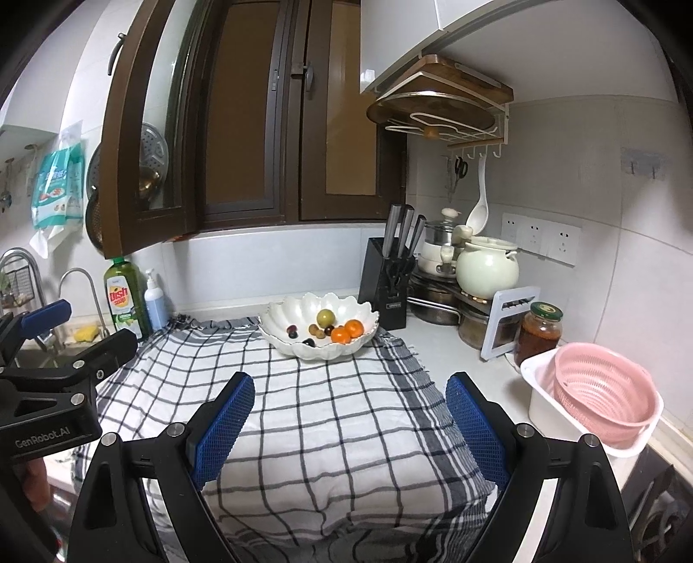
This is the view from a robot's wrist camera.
Input: camera-to-spot at [232, 140] minus camera-to-spot at [436, 513]?
Output: 18.0in
Input: Is the gap between the camera and the spot at [535, 372] smaller than 10in? Answer yes or no.
Output: No
Input: Where along the depth axis is the spot at [328, 526], counting from the camera?
Output: 9.1in
Input: Order the spot at [524, 190] and the spot at [445, 101] by distance to the camera: which is closest?
Output: The spot at [445, 101]
